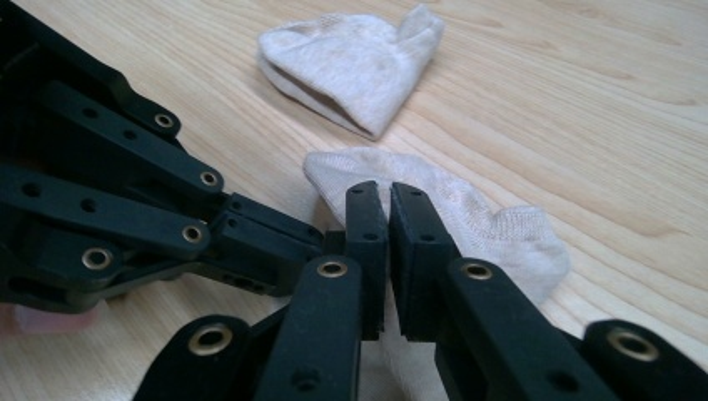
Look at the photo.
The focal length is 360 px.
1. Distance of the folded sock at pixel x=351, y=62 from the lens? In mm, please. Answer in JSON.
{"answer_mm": 183}
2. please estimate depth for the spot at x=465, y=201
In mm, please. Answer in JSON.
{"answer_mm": 133}
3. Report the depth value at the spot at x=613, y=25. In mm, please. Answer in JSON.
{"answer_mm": 244}
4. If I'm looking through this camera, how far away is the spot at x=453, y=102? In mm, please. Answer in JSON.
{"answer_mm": 195}
